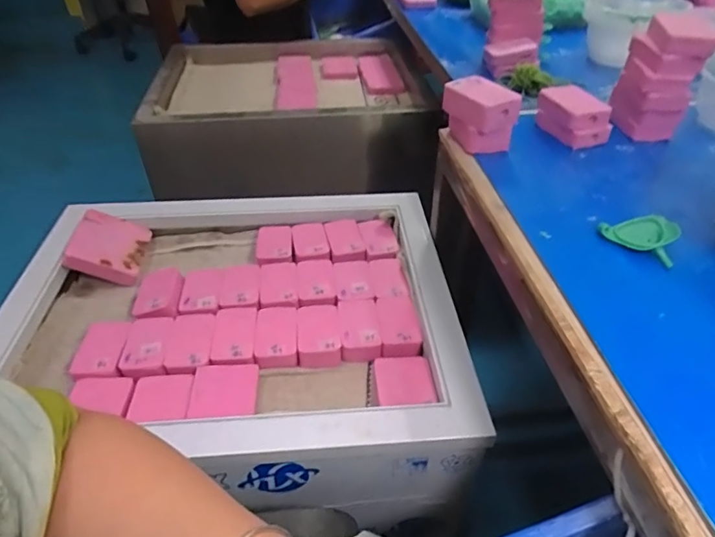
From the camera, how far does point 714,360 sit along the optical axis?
0.309 metres

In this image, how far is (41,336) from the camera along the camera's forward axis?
56.0cm

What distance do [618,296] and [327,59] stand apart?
2.938ft

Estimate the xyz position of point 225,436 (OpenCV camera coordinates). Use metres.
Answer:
(-0.116, 0.147, 0.436)

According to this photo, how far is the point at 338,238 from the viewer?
0.676 m

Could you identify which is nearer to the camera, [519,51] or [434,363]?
[434,363]

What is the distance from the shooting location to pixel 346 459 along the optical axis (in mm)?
449

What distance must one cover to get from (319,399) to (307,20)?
3.431 feet

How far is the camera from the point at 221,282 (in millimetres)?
609

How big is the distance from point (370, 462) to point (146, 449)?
230 millimetres

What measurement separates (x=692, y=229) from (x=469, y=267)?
36.3cm

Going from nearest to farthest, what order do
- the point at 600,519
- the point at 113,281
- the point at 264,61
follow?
the point at 600,519
the point at 113,281
the point at 264,61

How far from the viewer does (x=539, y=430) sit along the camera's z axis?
99.9cm

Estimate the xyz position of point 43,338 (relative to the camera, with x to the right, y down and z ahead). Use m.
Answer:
(-0.353, 0.079, 0.559)

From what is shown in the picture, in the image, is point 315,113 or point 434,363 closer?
point 434,363

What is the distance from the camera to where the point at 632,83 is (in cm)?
51.4

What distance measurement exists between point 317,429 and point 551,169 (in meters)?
0.334

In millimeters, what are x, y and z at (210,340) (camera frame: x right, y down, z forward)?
(-160, 78, 541)

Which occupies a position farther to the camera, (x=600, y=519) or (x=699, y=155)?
(x=699, y=155)

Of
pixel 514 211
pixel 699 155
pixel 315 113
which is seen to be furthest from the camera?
pixel 315 113

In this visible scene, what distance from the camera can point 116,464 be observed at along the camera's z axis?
0.272m

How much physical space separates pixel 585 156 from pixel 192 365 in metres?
0.459

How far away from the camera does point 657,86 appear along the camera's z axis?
48.5 cm
